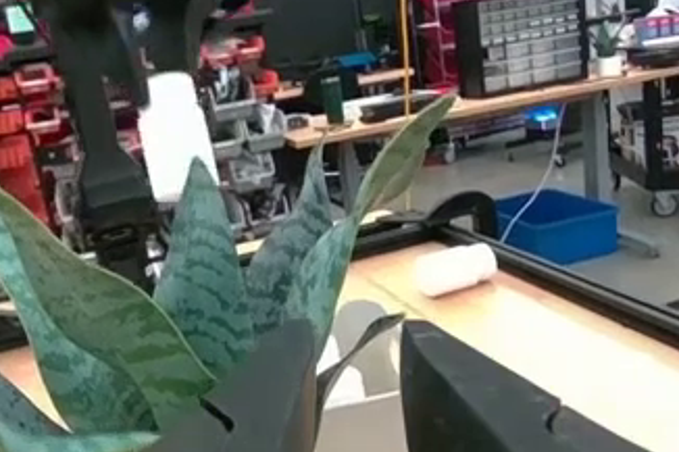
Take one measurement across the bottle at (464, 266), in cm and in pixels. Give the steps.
Real size ≈ 8.0 cm
Edges: (415, 280), (493, 259)
Size in the image = √((493 - 415)² + (280 - 259)²) = 81 px
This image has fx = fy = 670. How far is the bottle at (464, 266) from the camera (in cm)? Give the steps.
Distance = focal length · real size / size in the image = 670 · 8.0 / 81 = 66.2 cm
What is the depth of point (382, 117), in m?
2.515
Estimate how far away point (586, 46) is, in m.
2.720
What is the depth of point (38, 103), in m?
2.396
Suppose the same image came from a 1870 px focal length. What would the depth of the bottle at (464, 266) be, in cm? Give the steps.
Distance = focal length · real size / size in the image = 1870 · 8.0 / 81 = 184.7 cm
